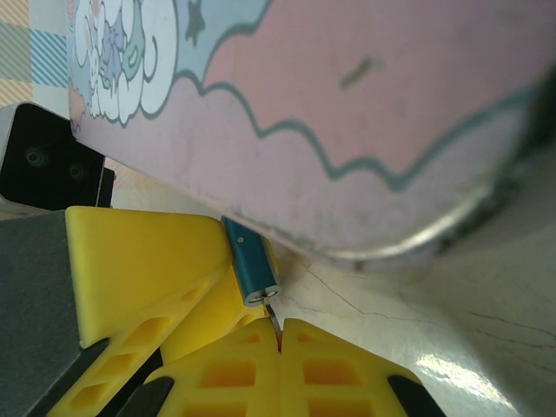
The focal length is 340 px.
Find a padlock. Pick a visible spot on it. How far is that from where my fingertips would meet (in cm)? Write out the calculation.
Where the fingertips would meet: at (279, 338), depth ≈ 9.3 cm
Padlock: at (250, 265), depth ≈ 9.6 cm
Forward = object depth - fingertip depth = 9.6 - 9.3 = 0.3 cm
Right of the fingertips ≈ -0.8 cm
Down from the fingertips ≈ -1.9 cm
Straight-line distance = sqrt(forward^2 + right^2 + down^2) = sqrt(0.3^2 + (-0.8)^2 + (-1.9)^2) = 2.1 cm
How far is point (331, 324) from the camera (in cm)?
12.9
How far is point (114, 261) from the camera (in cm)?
8.0
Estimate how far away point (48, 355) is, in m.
0.07
